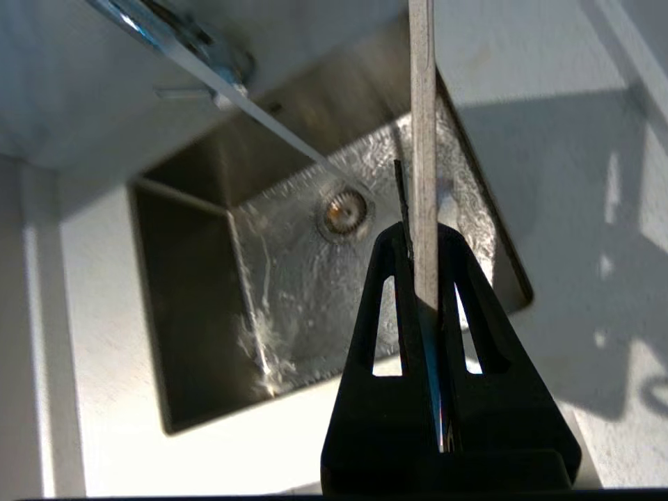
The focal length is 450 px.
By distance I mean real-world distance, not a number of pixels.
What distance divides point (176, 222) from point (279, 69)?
1.140ft

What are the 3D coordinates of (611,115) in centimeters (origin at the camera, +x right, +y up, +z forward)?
(28.0, 13.6, 42.4)

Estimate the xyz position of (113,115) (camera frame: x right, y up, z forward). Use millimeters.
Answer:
(-365, 223, 775)

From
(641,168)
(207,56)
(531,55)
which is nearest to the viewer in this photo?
(641,168)

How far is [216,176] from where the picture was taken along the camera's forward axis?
0.83 m

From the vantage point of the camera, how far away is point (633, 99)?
16.34 inches

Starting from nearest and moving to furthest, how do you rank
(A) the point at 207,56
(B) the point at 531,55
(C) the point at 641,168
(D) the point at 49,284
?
(C) the point at 641,168
(B) the point at 531,55
(A) the point at 207,56
(D) the point at 49,284

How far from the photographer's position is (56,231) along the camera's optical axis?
0.86 m

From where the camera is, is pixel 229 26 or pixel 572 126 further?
pixel 229 26

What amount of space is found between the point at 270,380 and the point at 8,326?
42.3 cm

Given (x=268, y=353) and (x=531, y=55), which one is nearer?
(x=531, y=55)

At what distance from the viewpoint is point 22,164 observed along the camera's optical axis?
2.740 feet

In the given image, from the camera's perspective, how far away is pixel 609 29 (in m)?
0.44

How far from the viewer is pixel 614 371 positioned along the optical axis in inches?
14.67

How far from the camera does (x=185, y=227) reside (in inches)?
34.32

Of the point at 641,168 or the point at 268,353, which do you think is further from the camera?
the point at 268,353

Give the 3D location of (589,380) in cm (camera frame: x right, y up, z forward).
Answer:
(22.9, -11.7, 38.0)

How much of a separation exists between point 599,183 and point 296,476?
1.470 feet

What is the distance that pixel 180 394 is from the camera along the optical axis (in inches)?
28.22

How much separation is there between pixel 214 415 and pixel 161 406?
0.332ft

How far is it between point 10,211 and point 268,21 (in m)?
0.56

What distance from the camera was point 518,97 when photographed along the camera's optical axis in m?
0.48

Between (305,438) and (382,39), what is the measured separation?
52.7 cm
